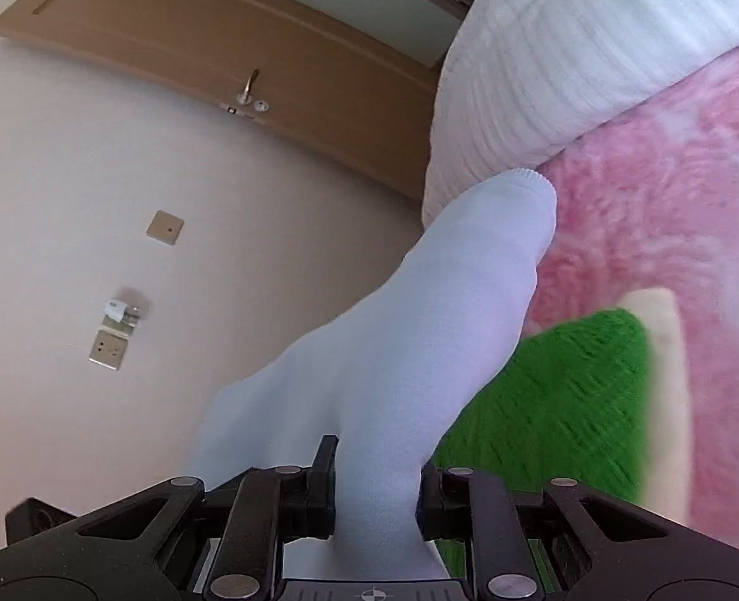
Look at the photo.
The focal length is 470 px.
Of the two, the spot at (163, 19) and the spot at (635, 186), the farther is the spot at (163, 19).
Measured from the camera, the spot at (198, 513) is 0.08 m away.
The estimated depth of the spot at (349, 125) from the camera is 1.59 m.
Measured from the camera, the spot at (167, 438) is 1.07 m away.
